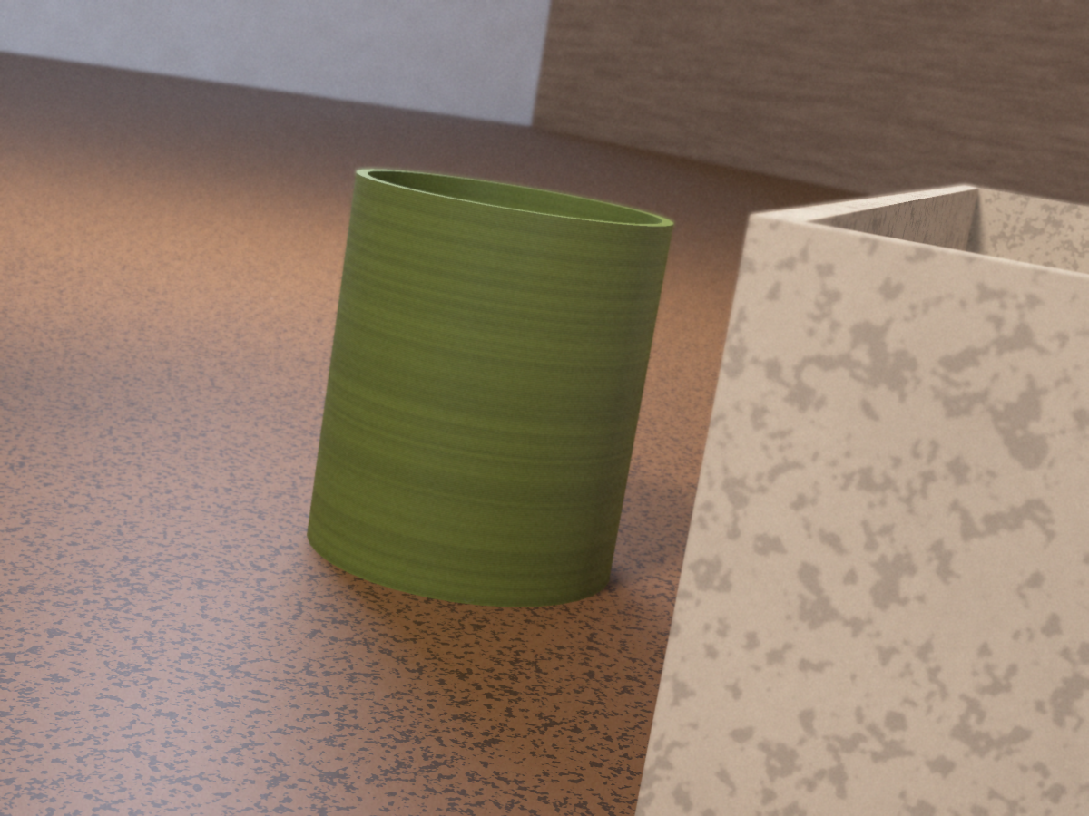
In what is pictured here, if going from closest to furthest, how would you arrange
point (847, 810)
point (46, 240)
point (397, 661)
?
point (847, 810) → point (397, 661) → point (46, 240)

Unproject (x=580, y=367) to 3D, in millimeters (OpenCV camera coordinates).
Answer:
(9, -10, 376)

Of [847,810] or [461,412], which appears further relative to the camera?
[461,412]

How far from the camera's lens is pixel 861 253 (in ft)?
0.552

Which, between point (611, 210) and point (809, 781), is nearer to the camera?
point (809, 781)

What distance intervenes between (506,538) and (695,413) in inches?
11.79

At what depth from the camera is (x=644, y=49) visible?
4.155m

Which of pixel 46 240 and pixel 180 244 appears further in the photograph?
pixel 180 244

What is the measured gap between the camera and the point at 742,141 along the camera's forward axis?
3888 millimetres

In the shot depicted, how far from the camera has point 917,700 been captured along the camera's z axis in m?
0.174

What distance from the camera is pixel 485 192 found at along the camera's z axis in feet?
1.446

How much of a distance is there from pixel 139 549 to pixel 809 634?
0.804ft

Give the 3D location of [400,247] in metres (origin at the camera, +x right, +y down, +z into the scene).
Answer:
(-0.035, -0.040, 0.371)

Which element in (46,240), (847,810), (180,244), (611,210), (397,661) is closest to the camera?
(847,810)

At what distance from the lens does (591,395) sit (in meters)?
0.380

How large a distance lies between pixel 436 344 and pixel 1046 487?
22.1cm

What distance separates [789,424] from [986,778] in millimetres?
46

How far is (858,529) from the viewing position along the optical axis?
6.81 inches

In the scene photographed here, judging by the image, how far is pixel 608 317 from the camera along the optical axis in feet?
1.236

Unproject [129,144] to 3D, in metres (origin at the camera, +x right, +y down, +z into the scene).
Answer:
(-0.429, -0.273, 1.559)

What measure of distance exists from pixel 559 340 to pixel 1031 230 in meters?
0.223

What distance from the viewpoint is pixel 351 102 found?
3927mm

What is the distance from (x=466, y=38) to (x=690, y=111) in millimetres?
719
